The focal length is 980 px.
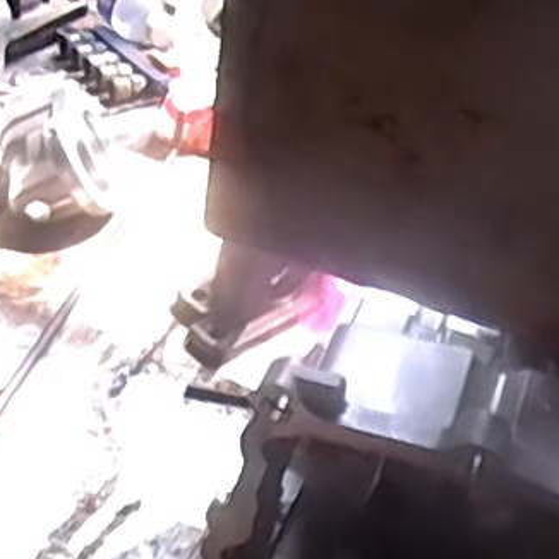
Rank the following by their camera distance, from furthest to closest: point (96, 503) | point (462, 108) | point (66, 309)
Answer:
point (66, 309)
point (96, 503)
point (462, 108)

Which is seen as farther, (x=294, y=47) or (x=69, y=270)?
(x=69, y=270)

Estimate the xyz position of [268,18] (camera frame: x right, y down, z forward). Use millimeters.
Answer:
(-3, -60, 230)

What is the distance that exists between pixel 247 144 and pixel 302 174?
1.6 centimetres

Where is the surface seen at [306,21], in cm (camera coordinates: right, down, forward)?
(0.6, -5.9, 22.8)

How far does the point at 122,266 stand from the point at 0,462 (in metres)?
0.225

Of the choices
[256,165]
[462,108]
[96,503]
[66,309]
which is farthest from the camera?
[66,309]

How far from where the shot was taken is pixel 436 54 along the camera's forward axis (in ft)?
0.723

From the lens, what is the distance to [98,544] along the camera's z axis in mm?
577

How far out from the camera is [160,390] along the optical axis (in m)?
0.690

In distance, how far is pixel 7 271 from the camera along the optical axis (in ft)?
2.505

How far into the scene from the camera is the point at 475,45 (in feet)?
0.705

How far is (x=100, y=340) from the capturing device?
0.718 m

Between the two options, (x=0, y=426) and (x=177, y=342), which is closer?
(x=0, y=426)

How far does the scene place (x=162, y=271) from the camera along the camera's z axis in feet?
2.558

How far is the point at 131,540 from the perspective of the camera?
58.5 centimetres

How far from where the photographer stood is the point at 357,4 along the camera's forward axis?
0.221m

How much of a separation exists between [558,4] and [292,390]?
213mm

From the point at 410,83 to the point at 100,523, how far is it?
0.433 m

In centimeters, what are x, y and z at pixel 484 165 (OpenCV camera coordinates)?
(4.7, -2.6, 23.6)

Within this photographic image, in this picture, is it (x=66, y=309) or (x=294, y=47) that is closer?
(x=294, y=47)

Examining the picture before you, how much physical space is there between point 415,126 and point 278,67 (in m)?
0.035

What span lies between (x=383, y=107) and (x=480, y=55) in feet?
0.088
